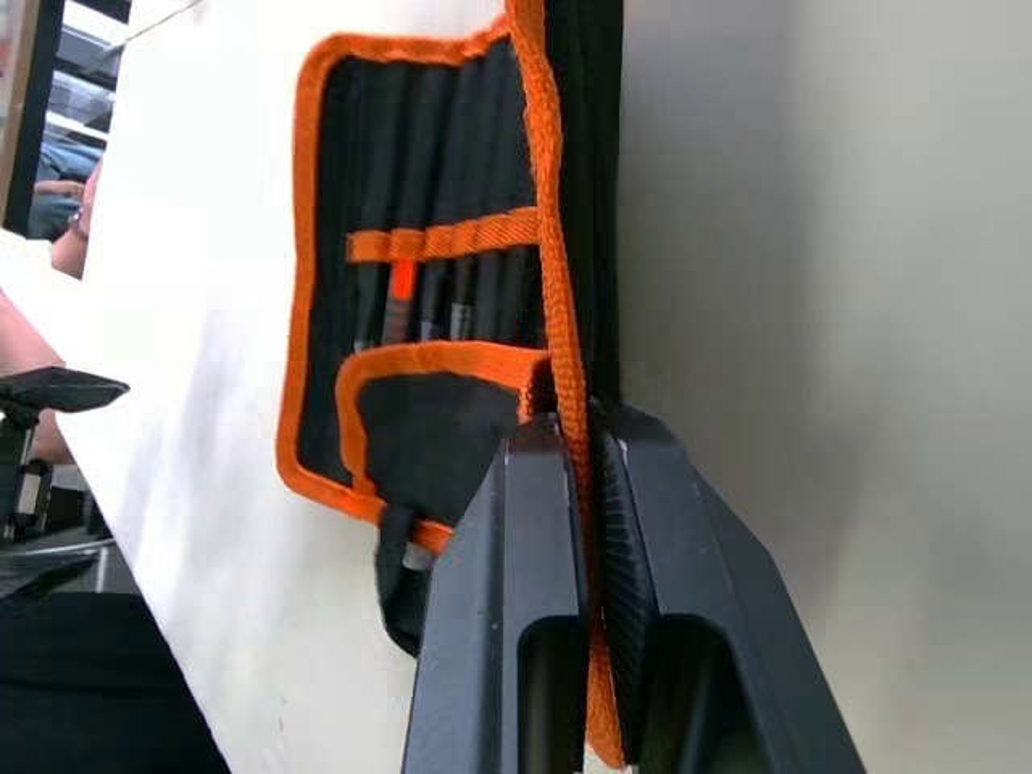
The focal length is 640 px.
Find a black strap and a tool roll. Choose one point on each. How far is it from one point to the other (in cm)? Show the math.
Black strap: pixel (403, 587), depth ~ 17.8 cm
Tool roll: pixel (453, 318), depth ~ 17.5 cm
Offset in the image plane ~ 7.7 cm
Depth offset = 17.8 - 17.5 = 0.3 cm
Straight-line distance = sqrt(offset in the image plane**2 + depth offset**2) = sqrt(7.7**2 + 0.3**2) = 7.7 cm
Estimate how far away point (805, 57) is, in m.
0.123
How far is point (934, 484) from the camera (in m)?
0.101
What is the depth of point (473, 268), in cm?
17.1
